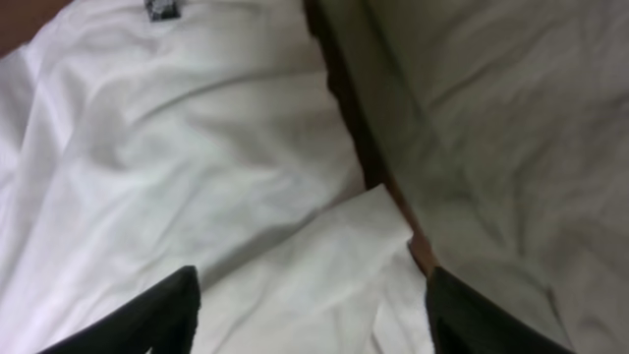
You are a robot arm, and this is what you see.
**Depth difference? point (86, 70) vs. point (135, 306).**
About 0.113 meters

